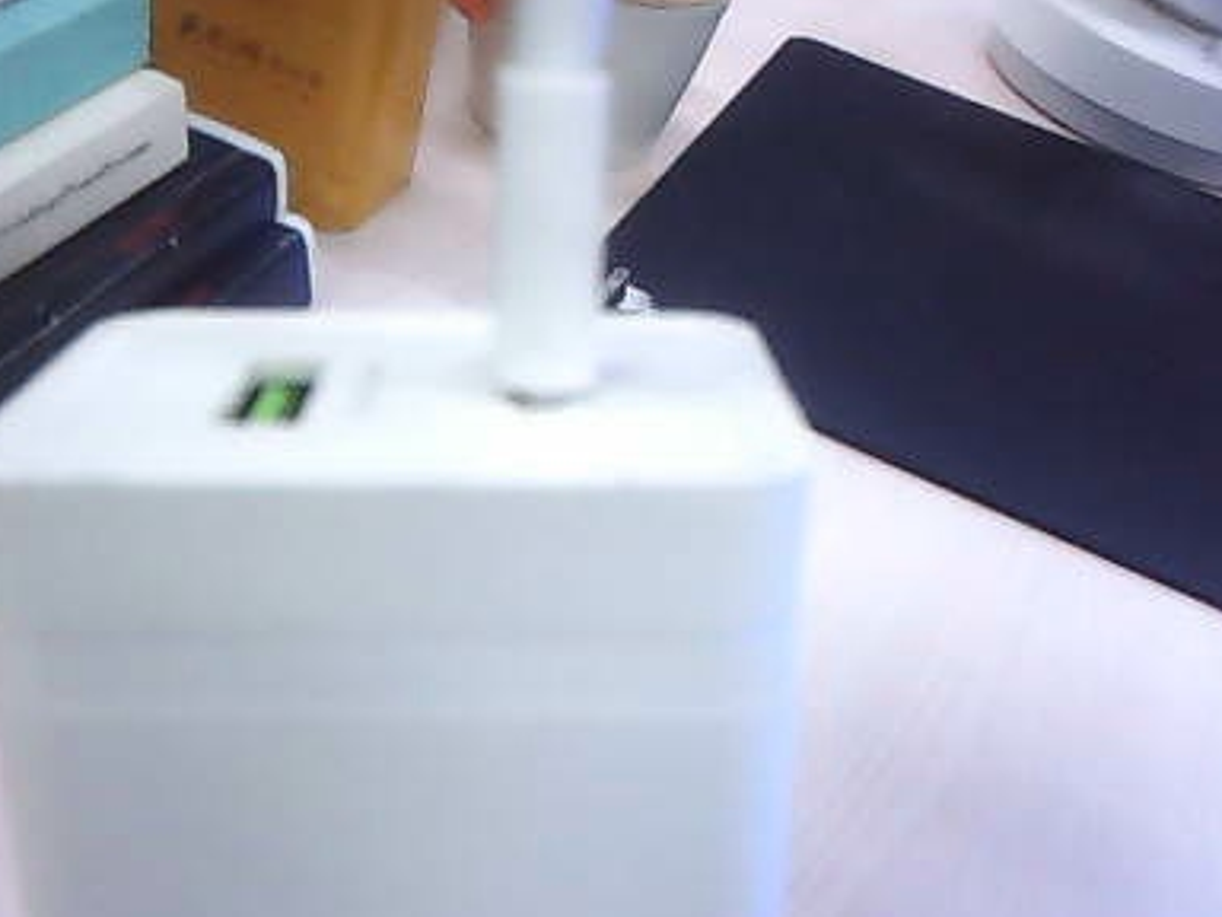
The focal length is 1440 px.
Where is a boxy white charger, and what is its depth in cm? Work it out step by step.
Pixel: (393, 667)
Edges: (7, 764), (787, 764)
Size in the image = 787 - 7 = 780 px
Physical size: about 4.1 cm
Depth = focal length * physical size / size in the image = 1440 * 4.1 / 780 = 7.6 cm
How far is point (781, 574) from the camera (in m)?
0.073
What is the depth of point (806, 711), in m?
0.370
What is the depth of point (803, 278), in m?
0.531
